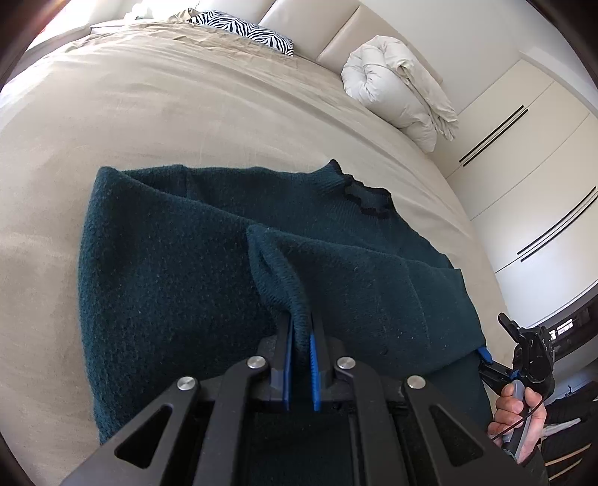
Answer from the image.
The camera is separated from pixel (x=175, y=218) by one hundred eleven millimetres.
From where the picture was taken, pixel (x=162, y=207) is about one hundred nine millimetres away.
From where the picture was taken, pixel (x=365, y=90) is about eight hundred thirty-three millimetres away.
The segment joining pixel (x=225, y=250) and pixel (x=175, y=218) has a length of thirty-four millimetres.
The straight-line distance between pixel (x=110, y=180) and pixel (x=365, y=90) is one thousand one hundred thirty-one millimetres.
